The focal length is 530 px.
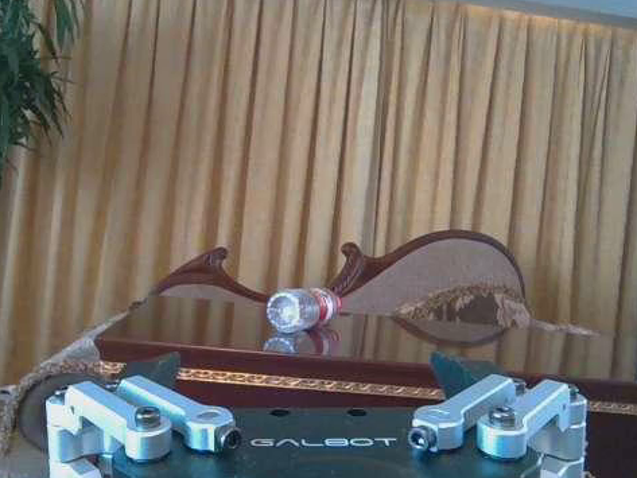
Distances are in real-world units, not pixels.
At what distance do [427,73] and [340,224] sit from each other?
984 millimetres

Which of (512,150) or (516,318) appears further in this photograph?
(512,150)

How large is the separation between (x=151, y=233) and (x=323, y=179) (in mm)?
940

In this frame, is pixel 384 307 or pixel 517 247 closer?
pixel 384 307

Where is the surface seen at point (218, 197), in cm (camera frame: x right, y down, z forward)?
(-52.2, -21.9, 274.3)

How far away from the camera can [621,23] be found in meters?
3.110

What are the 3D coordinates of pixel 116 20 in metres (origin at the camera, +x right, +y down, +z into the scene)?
(-1.037, -1.123, 2.646)

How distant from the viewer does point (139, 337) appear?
626mm

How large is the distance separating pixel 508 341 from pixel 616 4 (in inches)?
98.46

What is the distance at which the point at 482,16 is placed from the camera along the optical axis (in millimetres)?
3022

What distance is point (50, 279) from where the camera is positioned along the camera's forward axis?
2.564m

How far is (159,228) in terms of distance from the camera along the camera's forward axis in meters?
2.697

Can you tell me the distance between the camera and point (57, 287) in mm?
2578

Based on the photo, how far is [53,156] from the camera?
2592mm

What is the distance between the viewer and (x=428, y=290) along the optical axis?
7.414 feet

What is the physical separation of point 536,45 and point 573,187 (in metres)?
0.831

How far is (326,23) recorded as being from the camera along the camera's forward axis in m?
2.836

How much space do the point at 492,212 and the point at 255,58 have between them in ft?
5.052

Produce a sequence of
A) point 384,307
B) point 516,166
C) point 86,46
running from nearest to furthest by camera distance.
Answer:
point 384,307 → point 86,46 → point 516,166

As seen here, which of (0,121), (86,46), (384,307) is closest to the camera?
(0,121)

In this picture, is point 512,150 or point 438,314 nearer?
point 438,314

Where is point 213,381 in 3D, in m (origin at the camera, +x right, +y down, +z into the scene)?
(-0.127, 0.172, 0.631)

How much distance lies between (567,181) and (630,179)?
390 millimetres
